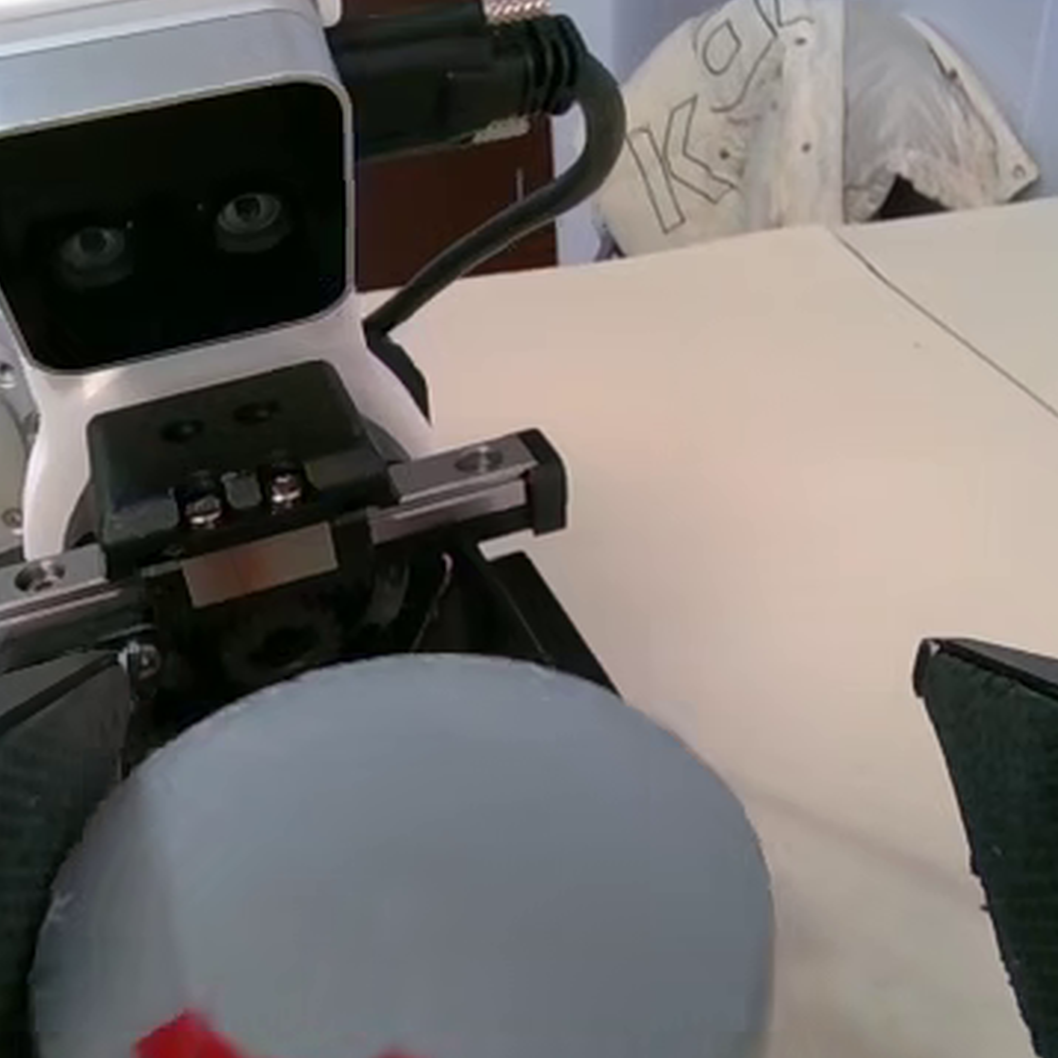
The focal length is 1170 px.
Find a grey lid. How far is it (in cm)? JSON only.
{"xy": [456, 864], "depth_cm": 7.8}
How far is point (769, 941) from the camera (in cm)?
7.4
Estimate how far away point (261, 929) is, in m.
0.074
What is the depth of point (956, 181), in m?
1.046
